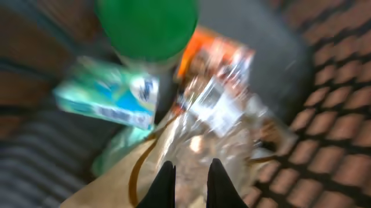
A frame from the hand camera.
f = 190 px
1. Can you tell whether the teal rectangular box at pixel (107, 95) is broader than 0.9 inches? (yes/no)
yes
2. How far are the round green lid at pixel (147, 26) and the teal rectangular box at pixel (107, 95) from each other?
2.7 inches
3. depth from camera for the tan paper-like bag at pixel (115, 185)
6.0 inches
4. depth of the round green lid at pixel (147, 26)
5.1 inches
